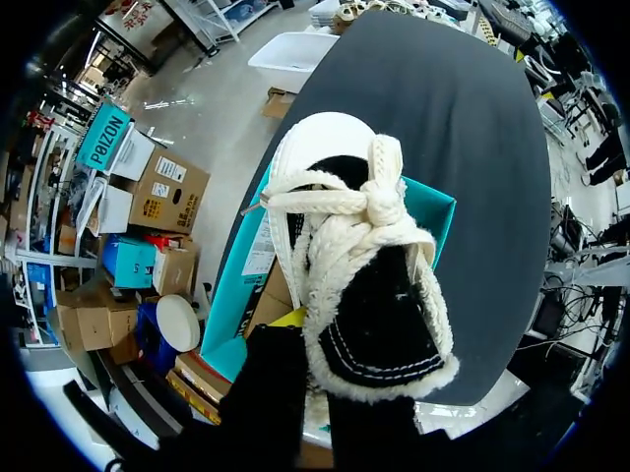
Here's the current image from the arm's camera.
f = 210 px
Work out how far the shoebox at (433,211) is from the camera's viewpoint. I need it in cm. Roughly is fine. Looks like 24 cm.
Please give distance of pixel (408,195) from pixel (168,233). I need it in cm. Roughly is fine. 152 cm or so.
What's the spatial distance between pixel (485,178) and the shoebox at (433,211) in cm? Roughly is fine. Roughly 22 cm in a straight line.
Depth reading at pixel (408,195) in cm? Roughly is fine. 23 cm from the camera.
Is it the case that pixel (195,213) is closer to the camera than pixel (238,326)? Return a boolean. False
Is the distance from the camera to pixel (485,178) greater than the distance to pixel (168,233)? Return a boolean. False
